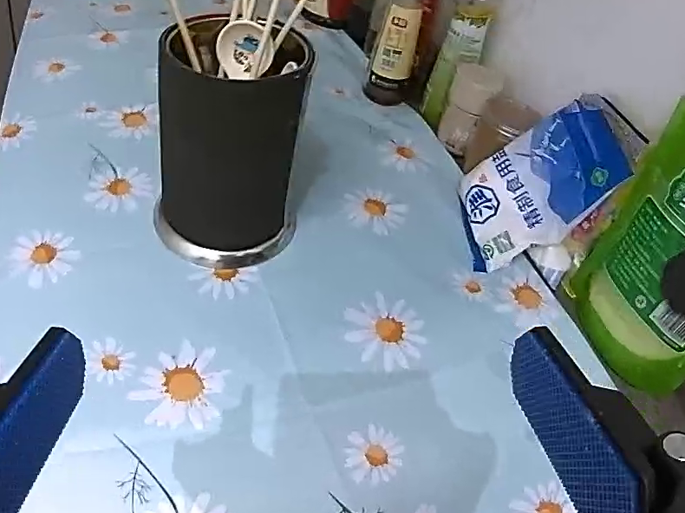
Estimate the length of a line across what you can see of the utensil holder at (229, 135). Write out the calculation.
Actual size ~ 9.5 cm
Edge pixels: (160, 144), (294, 150)
Size in pixels = sqrt((294 - 160)**2 + (150 - 144)**2) = 134 px
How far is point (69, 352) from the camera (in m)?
0.10
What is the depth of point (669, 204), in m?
0.34
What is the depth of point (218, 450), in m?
0.30
